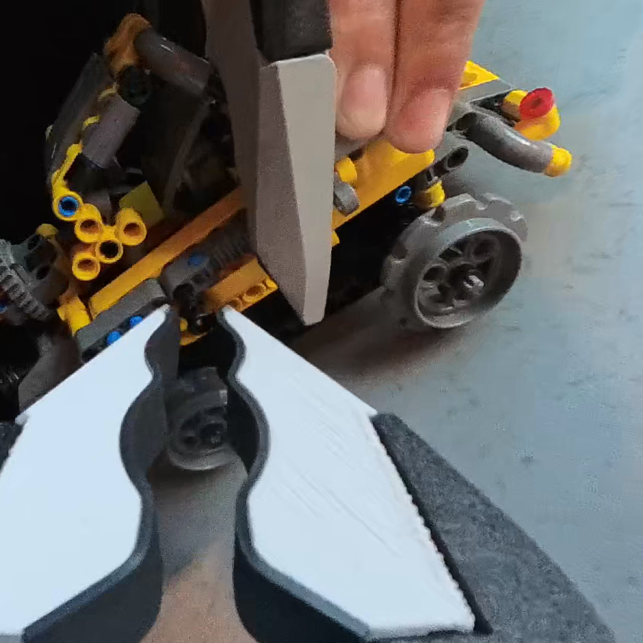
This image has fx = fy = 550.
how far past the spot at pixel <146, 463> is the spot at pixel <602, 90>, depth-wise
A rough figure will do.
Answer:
About 11 cm
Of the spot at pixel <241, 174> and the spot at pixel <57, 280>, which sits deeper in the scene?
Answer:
The spot at pixel <57, 280>
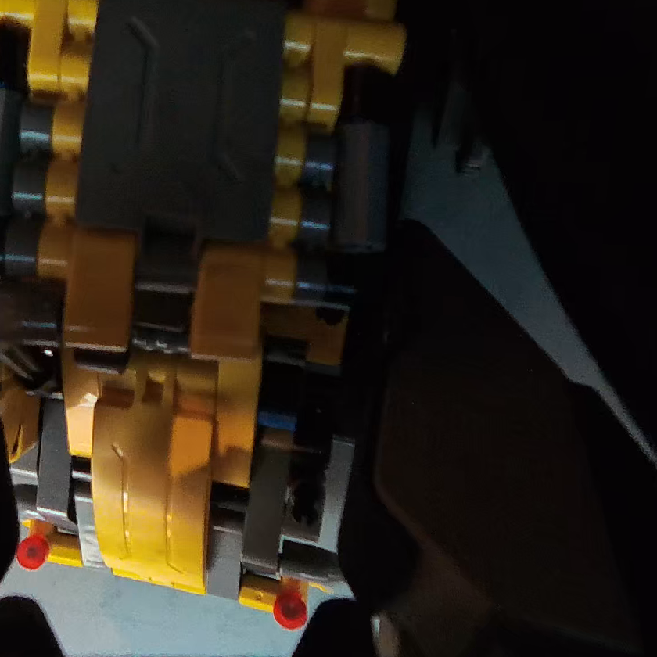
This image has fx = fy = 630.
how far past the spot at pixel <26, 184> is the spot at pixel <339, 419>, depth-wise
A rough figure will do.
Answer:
About 3 cm
